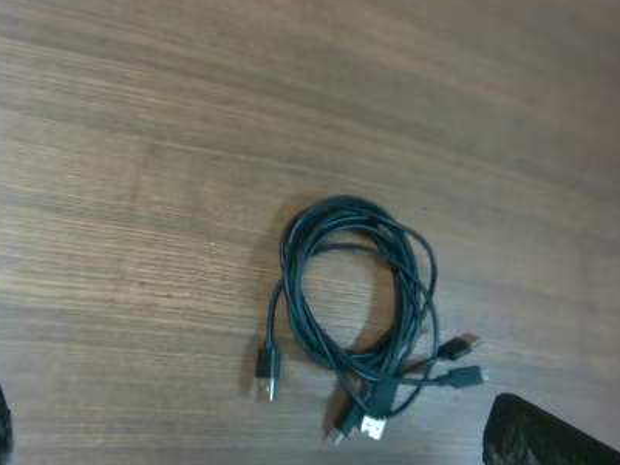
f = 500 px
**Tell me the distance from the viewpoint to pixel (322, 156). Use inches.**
13.5in

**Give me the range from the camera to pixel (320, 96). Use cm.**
35.0cm

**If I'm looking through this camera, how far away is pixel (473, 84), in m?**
0.424m

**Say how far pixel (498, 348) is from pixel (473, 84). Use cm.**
21.0cm

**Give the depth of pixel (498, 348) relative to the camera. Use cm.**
38.9cm

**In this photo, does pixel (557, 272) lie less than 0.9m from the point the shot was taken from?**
yep

